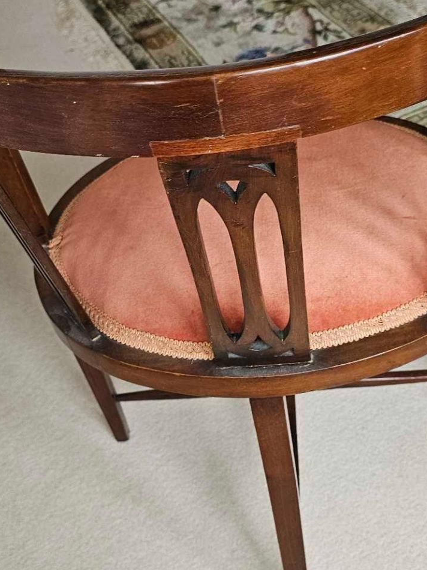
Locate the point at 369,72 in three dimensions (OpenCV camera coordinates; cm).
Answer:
(12, -16, 64)

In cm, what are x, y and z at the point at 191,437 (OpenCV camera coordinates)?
(-3, 24, 140)

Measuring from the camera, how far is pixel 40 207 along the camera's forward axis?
45.1 inches

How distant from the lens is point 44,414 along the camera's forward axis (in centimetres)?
148

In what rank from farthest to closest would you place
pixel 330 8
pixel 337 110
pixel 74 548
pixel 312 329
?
pixel 330 8, pixel 74 548, pixel 312 329, pixel 337 110

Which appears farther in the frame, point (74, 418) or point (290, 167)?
point (74, 418)

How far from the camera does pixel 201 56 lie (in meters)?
2.22

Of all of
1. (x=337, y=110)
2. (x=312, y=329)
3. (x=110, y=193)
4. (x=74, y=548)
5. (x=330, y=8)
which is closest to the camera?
(x=337, y=110)

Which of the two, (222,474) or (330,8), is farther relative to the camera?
(330,8)

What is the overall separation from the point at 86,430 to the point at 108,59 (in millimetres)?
1195

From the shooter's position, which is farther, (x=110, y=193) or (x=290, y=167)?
(x=110, y=193)

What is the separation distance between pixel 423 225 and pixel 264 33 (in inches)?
56.5

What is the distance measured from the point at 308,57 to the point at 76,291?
18.9 inches

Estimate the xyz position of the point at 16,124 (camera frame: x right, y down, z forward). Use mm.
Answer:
(-158, -130, 713)

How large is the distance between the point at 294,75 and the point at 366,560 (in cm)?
80

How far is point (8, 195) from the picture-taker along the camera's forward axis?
0.84m

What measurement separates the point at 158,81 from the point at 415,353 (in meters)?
0.45

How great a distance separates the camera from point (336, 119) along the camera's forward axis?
661mm

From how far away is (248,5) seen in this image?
238 centimetres

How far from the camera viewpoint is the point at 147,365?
926 mm

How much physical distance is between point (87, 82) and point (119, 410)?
31.6 inches

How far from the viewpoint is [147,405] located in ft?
4.81

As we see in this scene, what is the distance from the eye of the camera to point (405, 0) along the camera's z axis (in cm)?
226
